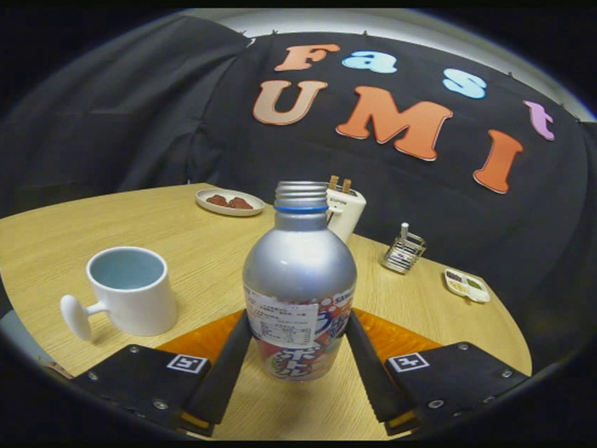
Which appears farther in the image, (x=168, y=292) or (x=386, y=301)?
(x=386, y=301)

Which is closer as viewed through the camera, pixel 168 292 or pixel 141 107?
pixel 168 292

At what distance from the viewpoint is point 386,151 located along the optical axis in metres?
0.703

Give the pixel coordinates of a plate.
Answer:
(230, 203)

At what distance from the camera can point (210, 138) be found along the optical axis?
97.9 centimetres

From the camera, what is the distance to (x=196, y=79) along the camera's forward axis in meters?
0.737

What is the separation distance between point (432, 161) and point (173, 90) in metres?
1.063

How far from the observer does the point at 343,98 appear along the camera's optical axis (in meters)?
0.721

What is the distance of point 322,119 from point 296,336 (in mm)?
852

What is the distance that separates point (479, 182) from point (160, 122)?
4.096 ft

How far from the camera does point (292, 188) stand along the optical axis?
11.5 cm

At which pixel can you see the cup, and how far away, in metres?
(133, 299), 0.134 metres

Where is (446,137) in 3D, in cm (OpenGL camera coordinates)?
(50.6, 34.0, -59.5)

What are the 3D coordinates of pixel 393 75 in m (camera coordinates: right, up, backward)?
(0.356, 0.632, -0.601)

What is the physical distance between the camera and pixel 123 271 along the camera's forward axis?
0.607 ft

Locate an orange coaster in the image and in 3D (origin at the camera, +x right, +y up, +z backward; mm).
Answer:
(400, 338), at (56, -71, -99)

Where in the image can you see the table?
(45, 246)

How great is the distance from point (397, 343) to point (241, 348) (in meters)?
0.088

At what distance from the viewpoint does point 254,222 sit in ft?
1.984

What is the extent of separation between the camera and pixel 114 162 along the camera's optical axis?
652mm

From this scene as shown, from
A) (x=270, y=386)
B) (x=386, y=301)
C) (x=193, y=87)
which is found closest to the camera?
(x=270, y=386)

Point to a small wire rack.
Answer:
(403, 251)

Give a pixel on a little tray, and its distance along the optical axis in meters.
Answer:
(468, 285), 0.473 meters
